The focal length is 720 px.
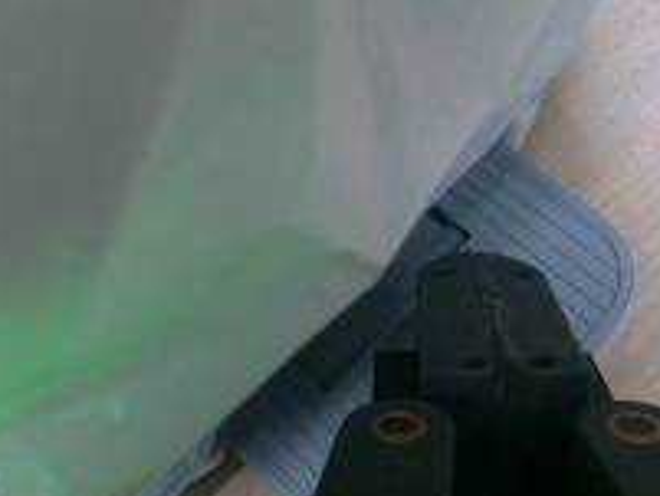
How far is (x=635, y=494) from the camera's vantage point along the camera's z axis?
0.178ft

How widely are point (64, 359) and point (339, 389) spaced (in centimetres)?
3.7

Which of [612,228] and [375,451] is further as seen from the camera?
[612,228]

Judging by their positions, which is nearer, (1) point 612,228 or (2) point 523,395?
(2) point 523,395

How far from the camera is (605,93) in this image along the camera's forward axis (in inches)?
5.34

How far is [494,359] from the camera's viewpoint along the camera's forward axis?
0.074 metres

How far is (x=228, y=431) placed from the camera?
0.336ft

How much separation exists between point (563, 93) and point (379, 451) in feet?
0.325

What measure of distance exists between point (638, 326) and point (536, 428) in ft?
0.177

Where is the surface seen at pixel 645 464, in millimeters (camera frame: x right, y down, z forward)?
(27, 19, 58)

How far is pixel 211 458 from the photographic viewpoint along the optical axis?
0.376 feet

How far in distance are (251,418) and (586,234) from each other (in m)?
0.061

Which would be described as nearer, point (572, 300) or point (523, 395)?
point (523, 395)

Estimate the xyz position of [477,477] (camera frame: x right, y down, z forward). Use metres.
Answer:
(0.016, 0.024, 0.073)

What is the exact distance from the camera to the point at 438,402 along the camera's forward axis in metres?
0.072

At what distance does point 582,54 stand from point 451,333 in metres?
0.086

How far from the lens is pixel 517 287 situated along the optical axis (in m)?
0.092

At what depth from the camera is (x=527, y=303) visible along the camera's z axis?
0.282 ft

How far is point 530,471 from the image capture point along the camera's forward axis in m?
0.072

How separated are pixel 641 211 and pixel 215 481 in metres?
0.086

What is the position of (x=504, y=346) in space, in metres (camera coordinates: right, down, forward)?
(0.019, 0.011, 0.076)
